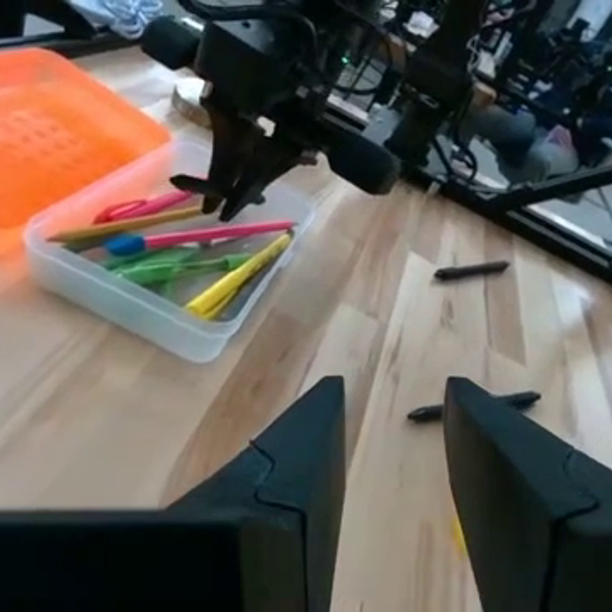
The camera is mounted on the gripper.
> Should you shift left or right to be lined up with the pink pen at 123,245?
left
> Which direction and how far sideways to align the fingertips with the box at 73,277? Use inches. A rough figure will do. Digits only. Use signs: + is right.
-7
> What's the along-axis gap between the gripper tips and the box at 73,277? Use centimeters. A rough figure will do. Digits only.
20
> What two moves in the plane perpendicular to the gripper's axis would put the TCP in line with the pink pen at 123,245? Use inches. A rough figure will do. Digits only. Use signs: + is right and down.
-6, 1
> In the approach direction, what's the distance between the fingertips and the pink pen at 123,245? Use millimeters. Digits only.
244
